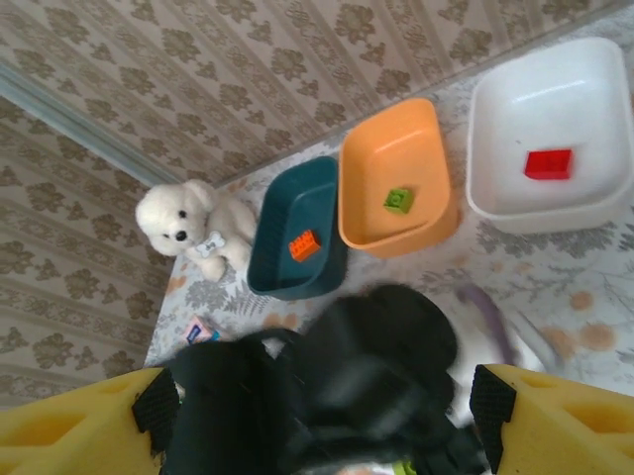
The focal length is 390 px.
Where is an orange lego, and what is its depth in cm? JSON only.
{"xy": [304, 246], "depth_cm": 64.9}
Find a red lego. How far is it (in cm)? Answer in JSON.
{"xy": [545, 163], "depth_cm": 45.9}
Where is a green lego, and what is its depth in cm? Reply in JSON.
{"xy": [399, 200], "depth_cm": 56.8}
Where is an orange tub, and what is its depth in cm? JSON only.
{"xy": [392, 150], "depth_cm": 65.4}
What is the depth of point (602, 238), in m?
0.410
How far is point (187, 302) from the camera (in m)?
0.821
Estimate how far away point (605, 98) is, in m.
0.473
